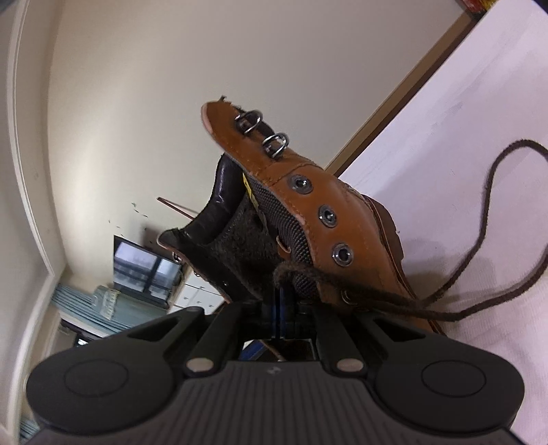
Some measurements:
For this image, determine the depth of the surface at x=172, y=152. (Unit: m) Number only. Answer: 1.695
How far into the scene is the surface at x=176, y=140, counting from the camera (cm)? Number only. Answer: 161.2
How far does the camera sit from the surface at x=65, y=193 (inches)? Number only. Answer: 77.8
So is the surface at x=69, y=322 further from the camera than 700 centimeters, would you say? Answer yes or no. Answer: no
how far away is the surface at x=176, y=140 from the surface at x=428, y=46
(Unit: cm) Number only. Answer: 176.0
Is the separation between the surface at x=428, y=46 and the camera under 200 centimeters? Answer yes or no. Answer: yes
